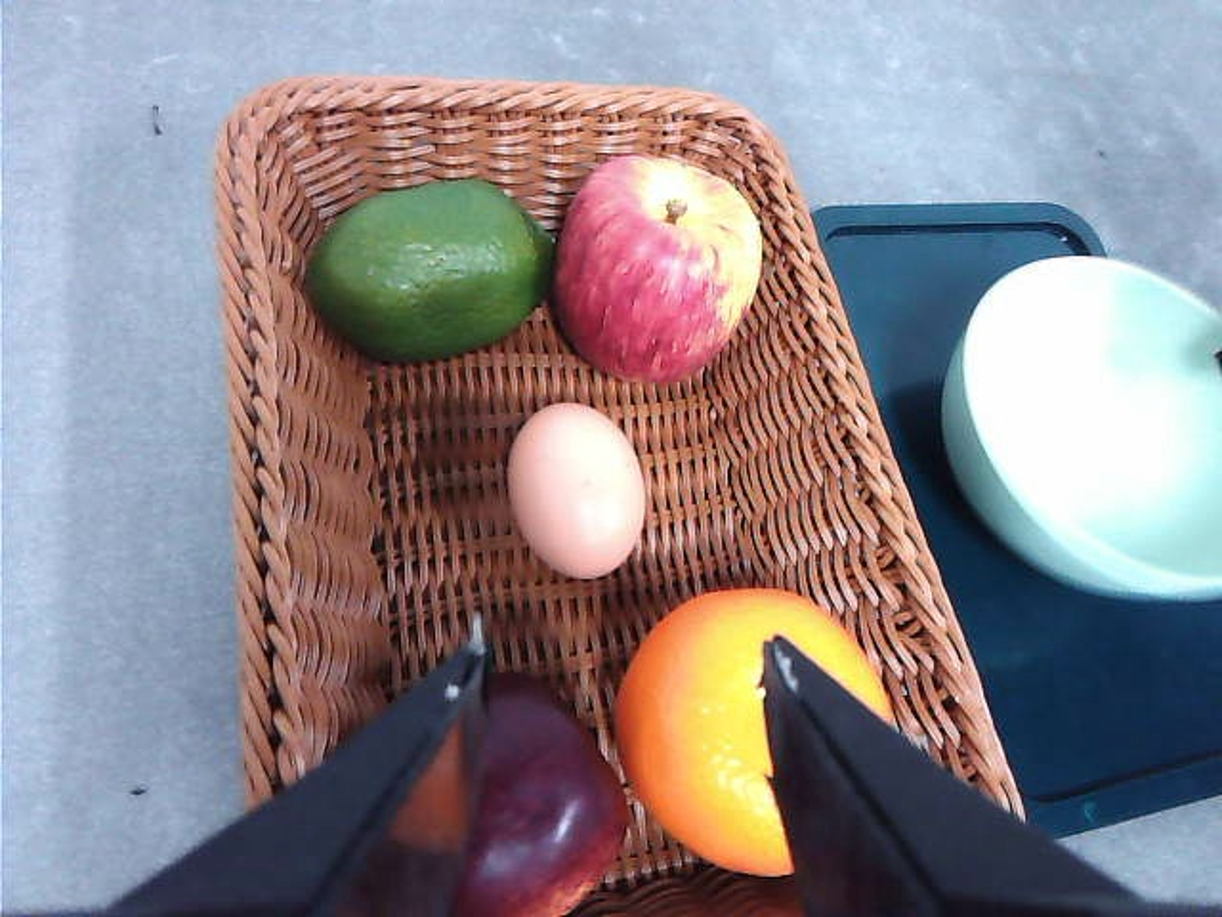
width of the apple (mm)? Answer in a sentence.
To fit around the apple, the fingers should spread 69 mm.
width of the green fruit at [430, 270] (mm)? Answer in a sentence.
To fit around the green fruit at [430, 270], the fingers should spread 56 mm.
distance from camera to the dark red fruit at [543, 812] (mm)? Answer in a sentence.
The camera depth at the dark red fruit at [543, 812] is 207 mm.
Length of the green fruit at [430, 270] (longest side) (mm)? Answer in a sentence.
Taking its longest dimension, the green fruit at [430, 270] measures about 82 mm.
